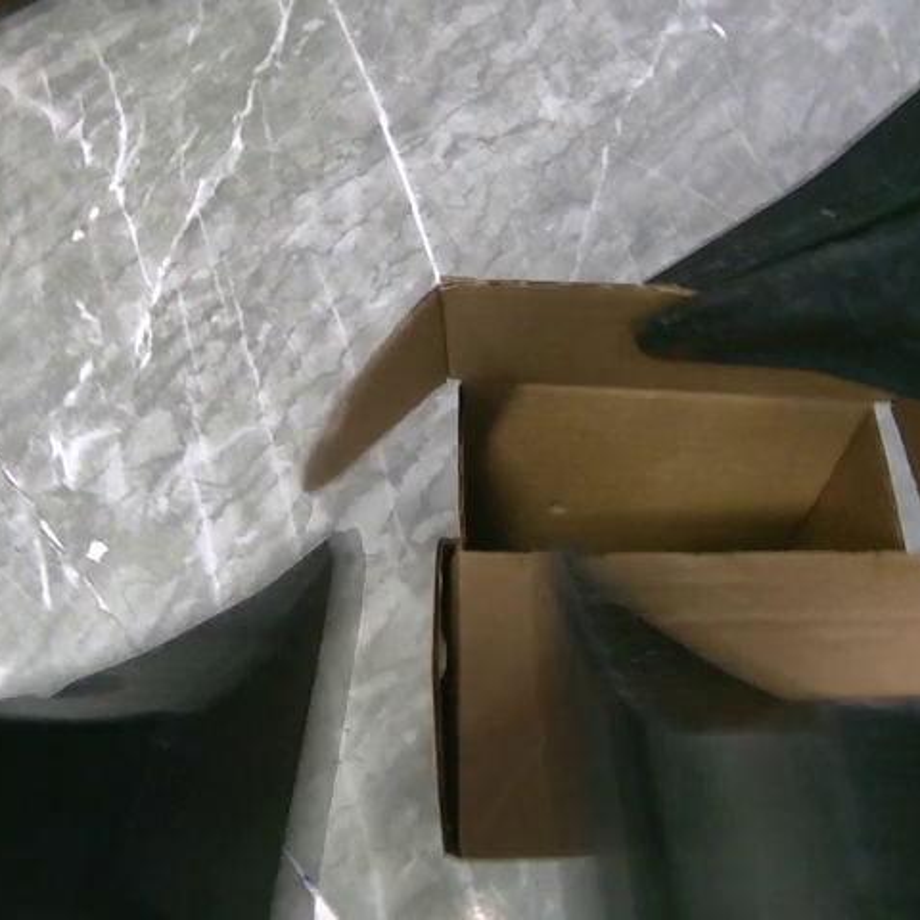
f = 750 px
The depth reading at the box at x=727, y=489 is 19.0 cm.
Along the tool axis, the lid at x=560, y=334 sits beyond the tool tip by 2.6 cm.
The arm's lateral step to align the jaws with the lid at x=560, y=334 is 2.1 cm right.
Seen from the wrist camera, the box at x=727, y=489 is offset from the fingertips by 7.0 cm right.
